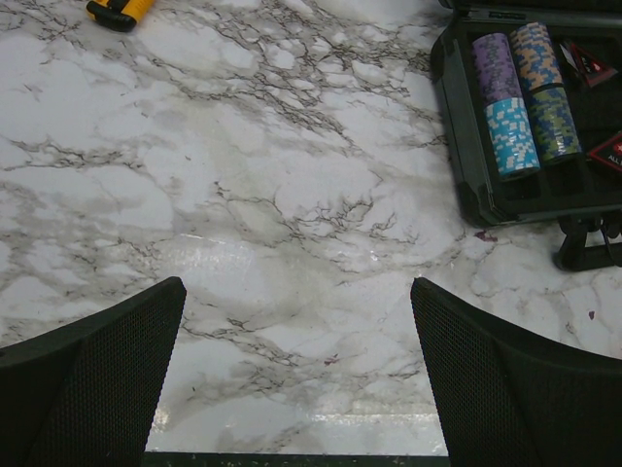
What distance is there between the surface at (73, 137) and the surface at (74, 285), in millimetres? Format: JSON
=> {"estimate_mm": 125}
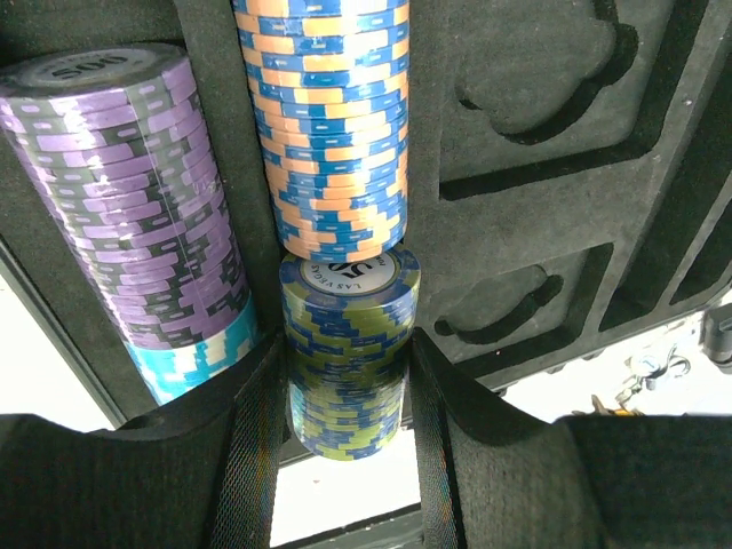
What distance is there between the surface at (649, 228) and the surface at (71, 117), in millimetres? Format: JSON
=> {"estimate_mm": 253}
